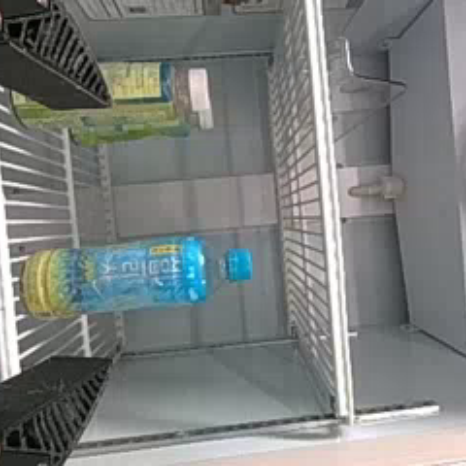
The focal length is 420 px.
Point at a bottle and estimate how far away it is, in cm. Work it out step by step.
Location: (162, 272)
Edge pixels: (21, 287), (251, 264)
Span in the image = sqrt((251 - 21)^2 + (287 - 264)^2) = 231 px
Real span ≈ 20.7 cm
Depth = focal length * real span / span in the image = 420 * 20.7 / 231 = 37.6 cm
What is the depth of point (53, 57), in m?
0.14
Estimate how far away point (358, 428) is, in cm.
39.0
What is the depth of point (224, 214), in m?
0.69
